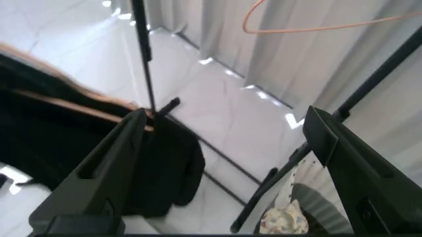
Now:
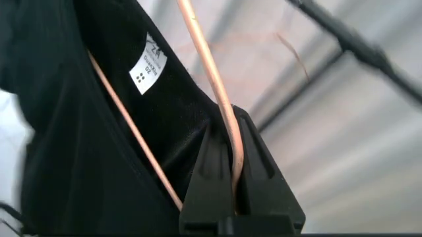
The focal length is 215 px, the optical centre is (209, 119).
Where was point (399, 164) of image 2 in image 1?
out of view
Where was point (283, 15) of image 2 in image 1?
out of view
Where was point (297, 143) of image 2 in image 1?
[413, 91]
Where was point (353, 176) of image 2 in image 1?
out of view
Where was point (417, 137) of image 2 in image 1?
out of view
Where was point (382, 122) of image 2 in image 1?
out of view
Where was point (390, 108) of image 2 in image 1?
out of view
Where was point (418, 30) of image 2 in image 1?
out of view
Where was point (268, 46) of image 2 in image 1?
out of view
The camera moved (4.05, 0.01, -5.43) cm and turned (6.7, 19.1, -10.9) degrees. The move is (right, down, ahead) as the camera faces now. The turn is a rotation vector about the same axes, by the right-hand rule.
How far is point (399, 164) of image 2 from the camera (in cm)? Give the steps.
Match in image 1: out of view, so can't triangulate
Depth by eye ≈ 94.0 cm
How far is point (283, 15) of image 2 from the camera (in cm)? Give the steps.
Match in image 1: out of view, so can't triangulate
Depth by eye ≈ 97.1 cm
